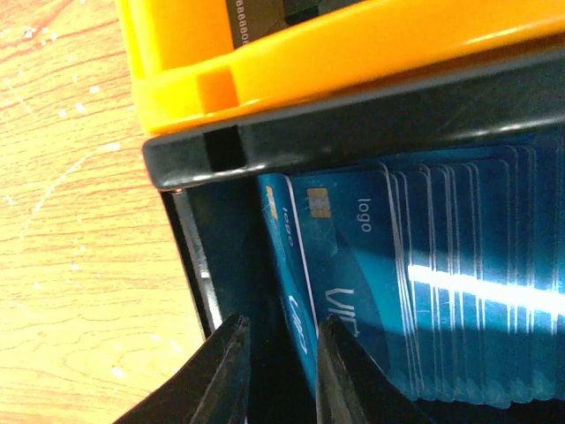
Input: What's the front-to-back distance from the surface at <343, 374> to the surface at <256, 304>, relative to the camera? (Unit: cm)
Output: About 5.8 centimetres
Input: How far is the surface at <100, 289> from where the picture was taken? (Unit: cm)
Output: About 19.7 centimetres
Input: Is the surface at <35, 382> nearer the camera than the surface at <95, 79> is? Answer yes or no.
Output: No
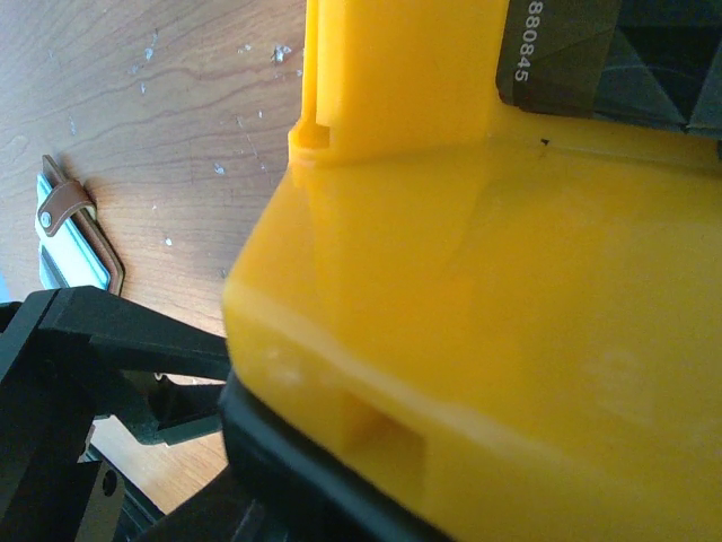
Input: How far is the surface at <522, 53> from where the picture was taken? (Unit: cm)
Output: About 8.5 centimetres
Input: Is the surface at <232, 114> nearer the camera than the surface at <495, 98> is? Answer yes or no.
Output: No
